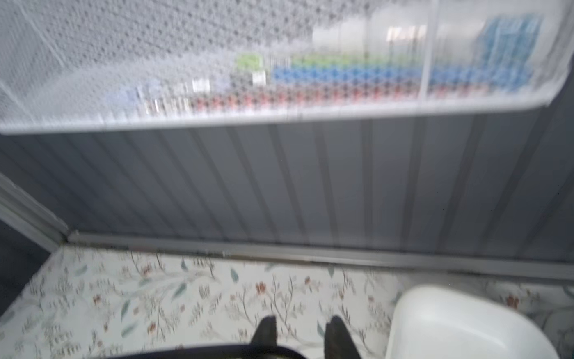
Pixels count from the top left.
the spot at pixel x=427, y=235 z-depth ... 42.6cm
the spot at pixel x=115, y=241 → the spot at pixel x=427, y=235 length ... 62.9cm
the spot at pixel x=183, y=23 camera distance ... 21.9cm
the spot at pixel x=424, y=249 depth value ... 45.1cm
farther of the spot at pixel x=545, y=249 and the spot at pixel x=115, y=241 ... The spot at pixel x=115, y=241
front-most of the spot at pixel x=280, y=281, the spot at pixel x=452, y=319 ... The spot at pixel x=452, y=319
direct distance the spot at pixel x=183, y=23–the spot at pixel x=452, y=319 ... 43.6cm
